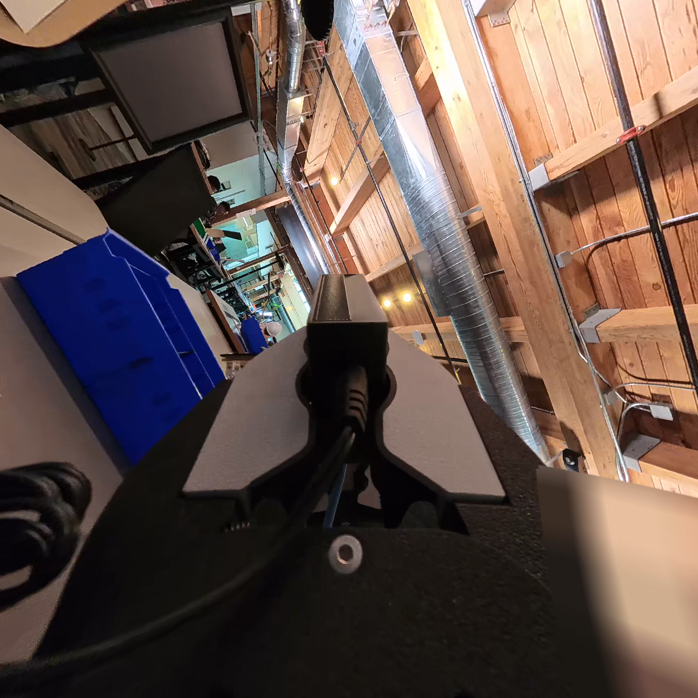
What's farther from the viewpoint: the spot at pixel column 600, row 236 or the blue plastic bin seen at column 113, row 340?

The spot at pixel column 600, row 236 sits farther back.

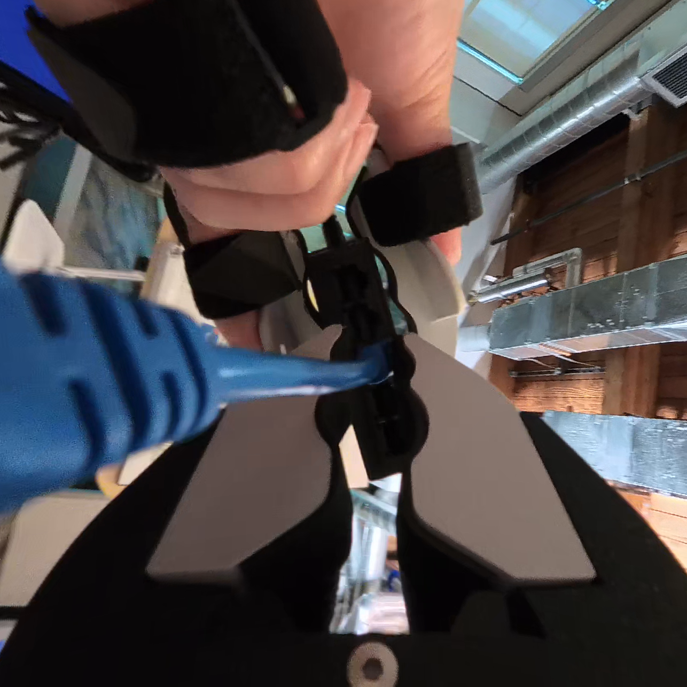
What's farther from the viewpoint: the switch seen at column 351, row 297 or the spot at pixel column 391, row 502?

The spot at pixel column 391, row 502 sits farther back.

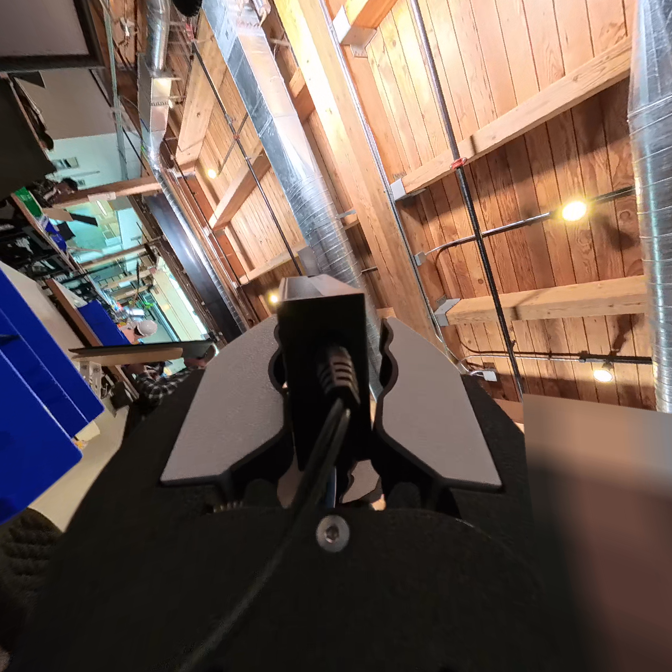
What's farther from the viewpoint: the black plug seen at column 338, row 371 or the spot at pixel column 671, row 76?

The spot at pixel column 671, row 76 sits farther back.

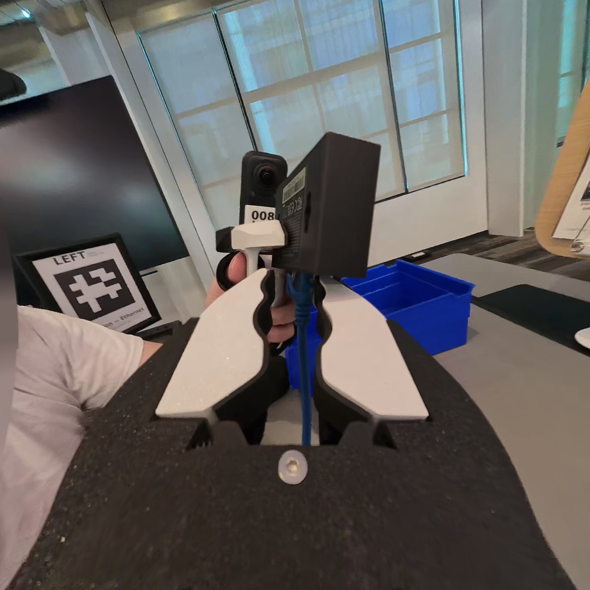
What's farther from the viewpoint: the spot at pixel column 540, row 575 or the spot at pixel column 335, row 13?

The spot at pixel column 335, row 13 sits farther back.

